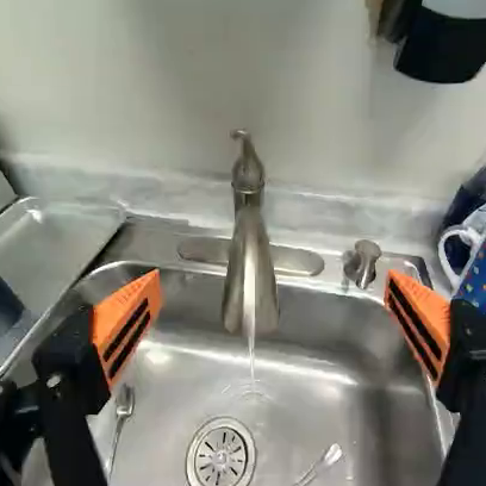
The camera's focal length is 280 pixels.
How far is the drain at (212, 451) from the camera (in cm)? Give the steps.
Physical size ≈ 11.1 cm
Opposite edges: (187, 451), (255, 451)
Size in pixels = 255 − 187 = 68 px
Depth = focal length × physical size / size in pixels = 280 × 11.1 / 68 = 45.7 cm
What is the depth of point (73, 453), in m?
0.082
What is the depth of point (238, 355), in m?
0.554
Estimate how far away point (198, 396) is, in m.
0.515
